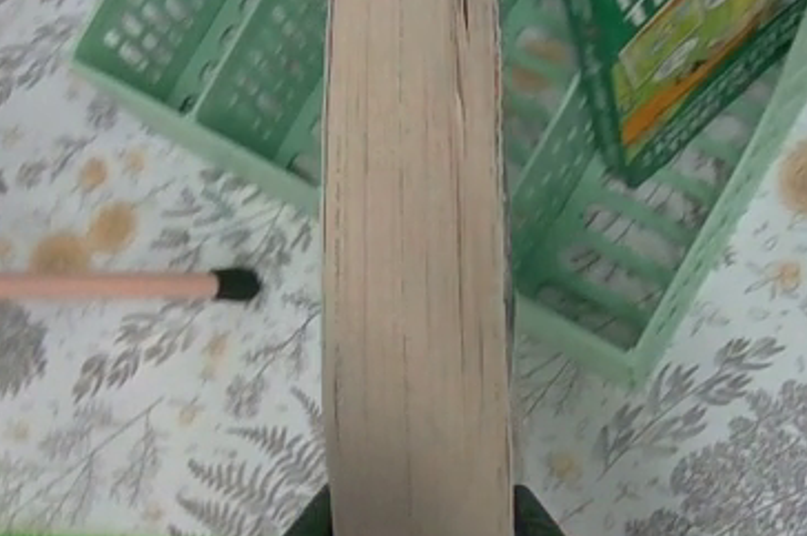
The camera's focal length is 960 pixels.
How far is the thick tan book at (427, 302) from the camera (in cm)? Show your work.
Physical size ≈ 2.4 cm
Endpoints: (324, 304), (508, 301)
Size in pixels = sqrt((508 - 324)^2 + (304 - 301)^2) = 184 px
Distance from the camera = focal length * physical size / size in pixels = 960 * 2.4 / 184 = 12.5 cm
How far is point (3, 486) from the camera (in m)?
0.559
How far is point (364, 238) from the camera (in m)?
0.126
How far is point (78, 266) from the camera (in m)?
0.568
